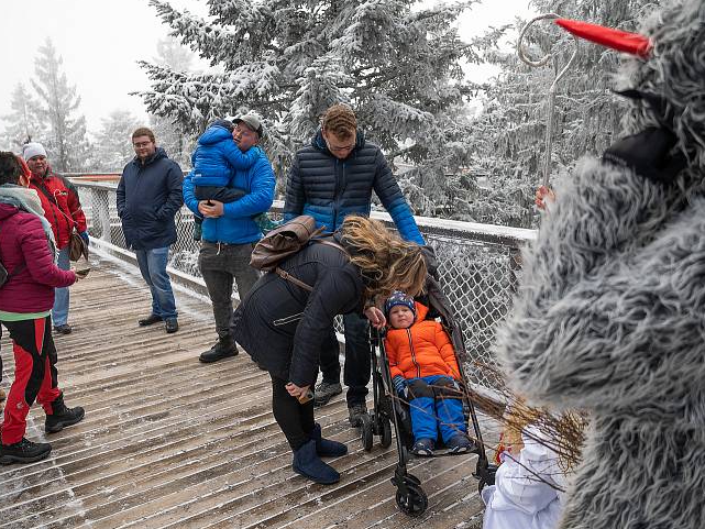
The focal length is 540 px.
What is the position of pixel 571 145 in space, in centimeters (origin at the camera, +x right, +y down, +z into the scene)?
(521, -284, 1322)

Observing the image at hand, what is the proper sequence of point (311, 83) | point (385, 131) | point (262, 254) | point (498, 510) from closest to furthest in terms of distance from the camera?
point (498, 510) < point (262, 254) < point (311, 83) < point (385, 131)

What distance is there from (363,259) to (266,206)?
6.57ft

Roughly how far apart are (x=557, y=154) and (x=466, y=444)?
13908 millimetres

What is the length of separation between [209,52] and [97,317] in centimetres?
632

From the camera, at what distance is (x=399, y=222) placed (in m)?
3.59

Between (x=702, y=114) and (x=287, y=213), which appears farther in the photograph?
(x=287, y=213)

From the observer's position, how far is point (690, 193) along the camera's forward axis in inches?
37.5

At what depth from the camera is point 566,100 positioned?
45.7 ft

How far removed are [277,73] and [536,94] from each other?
28.9ft

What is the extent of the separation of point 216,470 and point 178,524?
487mm

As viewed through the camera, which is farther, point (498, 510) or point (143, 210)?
point (143, 210)

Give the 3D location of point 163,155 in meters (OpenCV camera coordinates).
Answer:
(-1.91, -1.10, 5.32)

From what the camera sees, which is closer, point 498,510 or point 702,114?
point 702,114

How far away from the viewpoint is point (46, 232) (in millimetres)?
3148

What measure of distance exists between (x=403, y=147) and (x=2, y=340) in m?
8.08

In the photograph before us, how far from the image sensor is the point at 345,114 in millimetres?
3366

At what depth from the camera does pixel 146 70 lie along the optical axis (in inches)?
382

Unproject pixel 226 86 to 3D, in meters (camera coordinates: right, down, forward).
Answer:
(-2.25, -3.17, 9.47)

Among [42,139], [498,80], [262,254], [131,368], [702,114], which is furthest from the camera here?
[42,139]

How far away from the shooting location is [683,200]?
0.97 m

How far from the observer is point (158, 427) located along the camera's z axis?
11.8 feet

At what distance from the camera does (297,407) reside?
297cm
